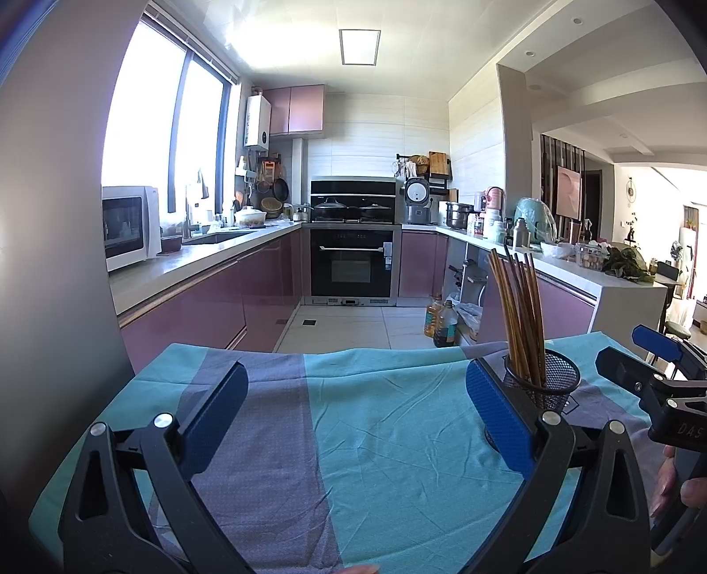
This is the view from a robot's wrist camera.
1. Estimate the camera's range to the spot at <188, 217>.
1.3 m.
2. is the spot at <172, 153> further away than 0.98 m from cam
Yep.
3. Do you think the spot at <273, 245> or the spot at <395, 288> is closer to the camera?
The spot at <273, 245>.
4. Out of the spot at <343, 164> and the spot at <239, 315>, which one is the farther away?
The spot at <343, 164>.
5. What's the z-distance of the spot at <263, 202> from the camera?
2.5 m.
